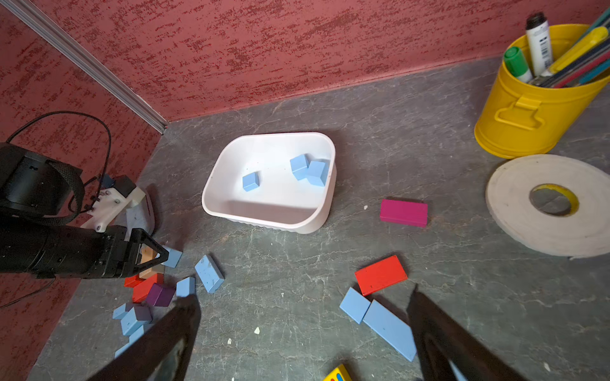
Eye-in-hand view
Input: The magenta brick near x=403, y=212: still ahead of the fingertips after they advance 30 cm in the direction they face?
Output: no
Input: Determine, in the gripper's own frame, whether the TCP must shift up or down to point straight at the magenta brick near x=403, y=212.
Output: down
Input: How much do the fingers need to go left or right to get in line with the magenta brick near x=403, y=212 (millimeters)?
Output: 145 mm right
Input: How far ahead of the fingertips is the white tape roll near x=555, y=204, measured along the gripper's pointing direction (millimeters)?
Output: approx. 163 mm
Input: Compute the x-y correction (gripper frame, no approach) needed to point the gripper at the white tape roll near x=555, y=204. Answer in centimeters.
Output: 30.8 cm right / 4.7 cm down
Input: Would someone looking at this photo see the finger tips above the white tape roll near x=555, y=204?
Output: no
